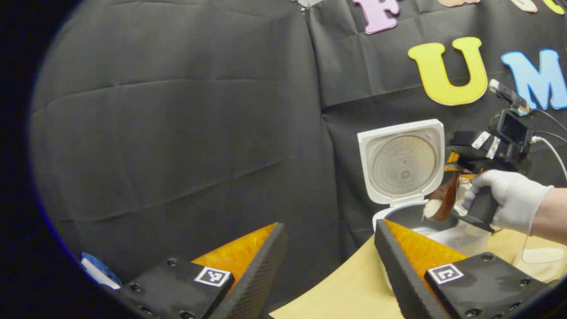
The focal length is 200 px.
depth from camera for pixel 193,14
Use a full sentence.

Relative to the camera, pixel 193,14 sits at a depth of 568mm.

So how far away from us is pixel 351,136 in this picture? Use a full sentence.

Relative to the camera, pixel 351,136 sits at a depth of 980mm.

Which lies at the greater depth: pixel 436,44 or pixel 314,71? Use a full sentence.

When pixel 436,44 and pixel 314,71 are compared by camera distance, the farther is pixel 314,71.

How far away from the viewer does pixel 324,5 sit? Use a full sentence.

The image puts pixel 324,5 at a depth of 878mm.

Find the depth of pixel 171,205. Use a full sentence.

The distance between the camera and pixel 171,205 comes out to 595mm.

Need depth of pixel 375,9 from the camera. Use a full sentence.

Measured from the camera, pixel 375,9 is 682mm away.

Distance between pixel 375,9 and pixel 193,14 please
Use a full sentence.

A string stretched from pixel 375,9 to pixel 193,14 would measure 905mm.

